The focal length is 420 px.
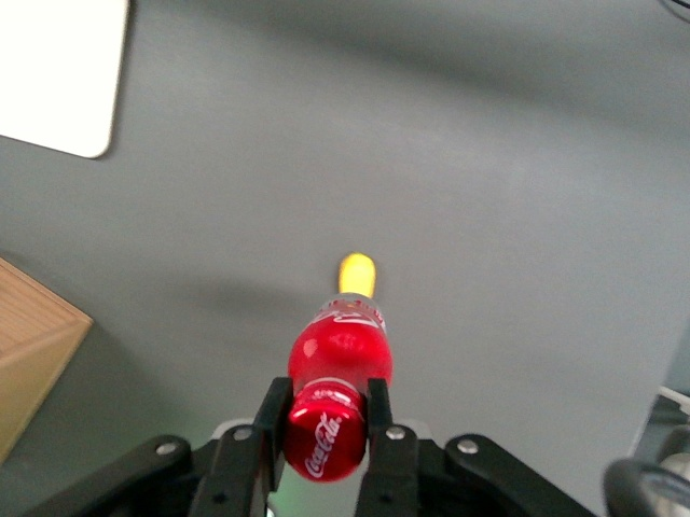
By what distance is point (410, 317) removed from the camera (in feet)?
2.22

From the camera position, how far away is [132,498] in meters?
0.09

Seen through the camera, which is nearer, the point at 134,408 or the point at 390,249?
the point at 390,249

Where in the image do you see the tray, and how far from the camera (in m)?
(60, 71), 0.624 m

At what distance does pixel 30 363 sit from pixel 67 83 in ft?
1.38

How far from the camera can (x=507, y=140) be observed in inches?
24.55

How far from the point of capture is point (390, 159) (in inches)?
24.95

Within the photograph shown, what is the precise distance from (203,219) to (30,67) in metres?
0.34

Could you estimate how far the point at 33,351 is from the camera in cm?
57.3

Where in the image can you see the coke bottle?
[337, 354]

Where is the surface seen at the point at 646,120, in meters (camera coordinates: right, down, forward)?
(0.441, -0.207, 0.612)

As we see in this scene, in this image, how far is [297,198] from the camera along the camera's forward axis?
649 millimetres

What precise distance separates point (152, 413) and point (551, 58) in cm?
86.2

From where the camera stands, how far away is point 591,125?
2.021ft

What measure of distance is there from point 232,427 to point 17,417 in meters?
0.78

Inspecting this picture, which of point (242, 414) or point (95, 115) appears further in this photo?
point (242, 414)

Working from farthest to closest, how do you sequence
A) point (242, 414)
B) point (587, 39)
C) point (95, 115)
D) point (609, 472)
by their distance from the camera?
point (242, 414)
point (95, 115)
point (587, 39)
point (609, 472)

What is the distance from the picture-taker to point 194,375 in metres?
0.71

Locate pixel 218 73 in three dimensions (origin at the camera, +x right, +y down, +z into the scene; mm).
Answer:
(-197, -278, 619)
